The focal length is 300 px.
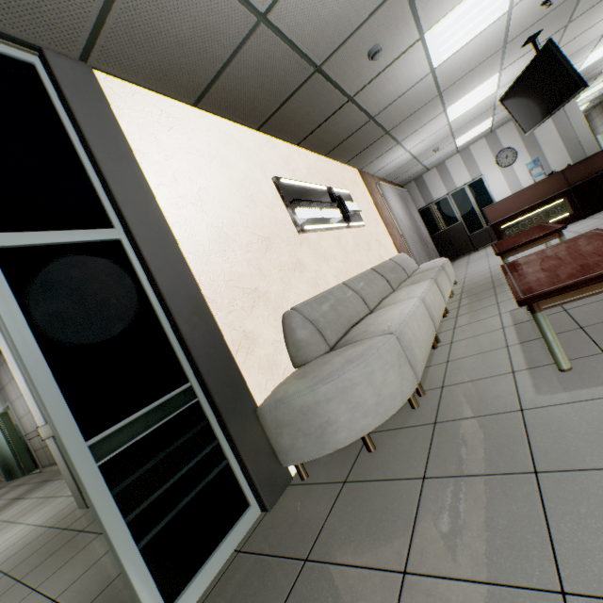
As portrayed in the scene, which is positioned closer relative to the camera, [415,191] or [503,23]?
[503,23]

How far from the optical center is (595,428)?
1386 mm

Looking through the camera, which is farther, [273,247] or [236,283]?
[273,247]

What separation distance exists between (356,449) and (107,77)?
3.31 meters

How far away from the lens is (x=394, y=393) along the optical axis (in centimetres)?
208

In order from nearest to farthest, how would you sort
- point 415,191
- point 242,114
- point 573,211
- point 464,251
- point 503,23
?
point 242,114, point 503,23, point 573,211, point 464,251, point 415,191

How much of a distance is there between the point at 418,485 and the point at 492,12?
533cm

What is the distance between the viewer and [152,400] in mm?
1730

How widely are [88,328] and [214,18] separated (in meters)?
2.38

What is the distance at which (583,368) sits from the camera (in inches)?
71.9

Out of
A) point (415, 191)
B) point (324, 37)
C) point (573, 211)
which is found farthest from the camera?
point (415, 191)

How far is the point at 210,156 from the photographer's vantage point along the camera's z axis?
9.49 feet

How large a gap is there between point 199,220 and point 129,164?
59cm

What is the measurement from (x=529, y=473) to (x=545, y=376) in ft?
2.85

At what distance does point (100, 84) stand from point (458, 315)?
445 cm

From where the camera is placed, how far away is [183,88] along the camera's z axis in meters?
2.69

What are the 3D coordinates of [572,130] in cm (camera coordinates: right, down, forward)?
(790, -499, 879)

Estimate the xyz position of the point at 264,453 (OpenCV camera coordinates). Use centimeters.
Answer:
(-25, 104, 206)

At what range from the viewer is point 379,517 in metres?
1.48

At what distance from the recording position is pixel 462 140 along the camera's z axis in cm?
895

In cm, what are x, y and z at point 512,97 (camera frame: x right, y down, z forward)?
(376, -364, 538)

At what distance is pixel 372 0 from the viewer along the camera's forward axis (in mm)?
2742

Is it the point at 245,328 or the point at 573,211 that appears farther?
the point at 573,211
